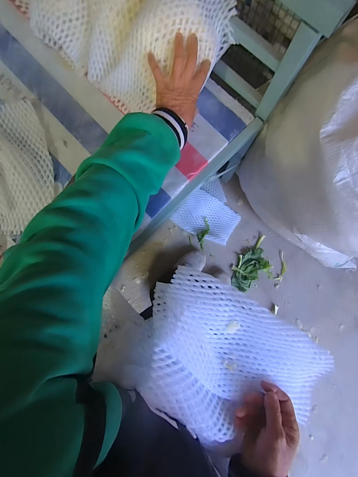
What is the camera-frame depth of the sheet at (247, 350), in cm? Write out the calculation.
Edge pixels: (150, 319), (307, 420)
Actual size parallel to the image plane ≈ 27.0 cm
Size in the image = √((307 - 150)² + (420 - 319)²) = 187 px
Focal length ≈ 220 px
Distance from the camera = focal length × actual size / size in the image = 220 × 27.0 / 187 = 31.8 cm
